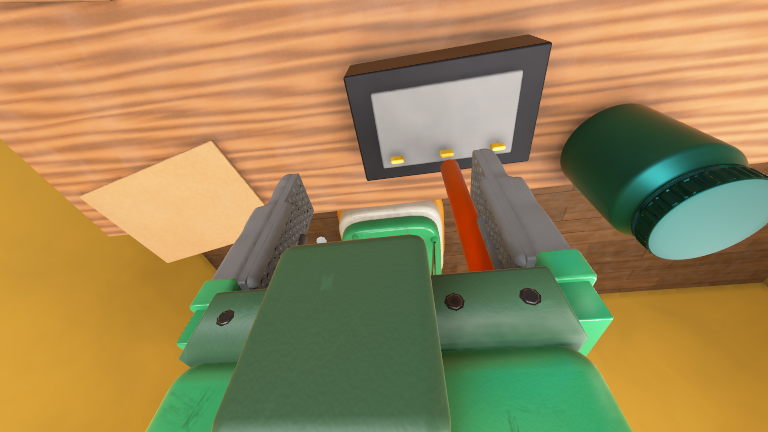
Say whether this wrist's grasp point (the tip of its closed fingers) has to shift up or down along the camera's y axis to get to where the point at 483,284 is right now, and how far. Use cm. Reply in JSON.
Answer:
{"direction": "down", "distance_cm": 3.7}

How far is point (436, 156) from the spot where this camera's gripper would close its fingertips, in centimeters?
11.6

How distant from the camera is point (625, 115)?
0.252 meters

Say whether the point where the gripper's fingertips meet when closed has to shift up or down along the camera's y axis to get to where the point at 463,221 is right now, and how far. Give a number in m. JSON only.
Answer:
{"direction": "down", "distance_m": 0.023}

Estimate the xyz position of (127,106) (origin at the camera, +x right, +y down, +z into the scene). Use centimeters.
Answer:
(-26.6, -11.3, 28.3)

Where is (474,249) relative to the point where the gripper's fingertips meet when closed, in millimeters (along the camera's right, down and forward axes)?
(50, 38, -1)

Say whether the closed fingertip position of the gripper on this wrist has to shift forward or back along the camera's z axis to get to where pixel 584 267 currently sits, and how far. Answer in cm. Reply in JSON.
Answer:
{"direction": "back", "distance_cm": 7.9}

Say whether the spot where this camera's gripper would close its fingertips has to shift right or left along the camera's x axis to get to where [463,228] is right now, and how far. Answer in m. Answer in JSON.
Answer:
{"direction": "right", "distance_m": 0.049}

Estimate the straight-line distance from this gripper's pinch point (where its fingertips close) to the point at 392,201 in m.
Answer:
0.199

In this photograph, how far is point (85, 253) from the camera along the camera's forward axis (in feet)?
3.275

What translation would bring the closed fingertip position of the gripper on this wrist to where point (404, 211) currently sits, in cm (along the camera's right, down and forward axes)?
(7.6, 0.2, 87.4)

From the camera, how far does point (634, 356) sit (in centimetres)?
143.3

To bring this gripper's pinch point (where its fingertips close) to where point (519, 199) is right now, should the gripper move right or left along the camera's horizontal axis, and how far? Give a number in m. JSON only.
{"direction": "right", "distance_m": 0.052}

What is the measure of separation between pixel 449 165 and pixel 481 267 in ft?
0.356

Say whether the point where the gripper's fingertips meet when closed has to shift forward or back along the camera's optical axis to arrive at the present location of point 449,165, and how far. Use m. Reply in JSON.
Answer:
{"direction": "forward", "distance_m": 0.072}

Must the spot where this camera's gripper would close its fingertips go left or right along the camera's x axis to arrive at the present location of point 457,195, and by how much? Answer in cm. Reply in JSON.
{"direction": "right", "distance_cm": 5.2}

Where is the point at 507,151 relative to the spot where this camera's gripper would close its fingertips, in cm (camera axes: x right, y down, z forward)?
(11.3, -4.0, 9.5)

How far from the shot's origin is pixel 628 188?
220 mm
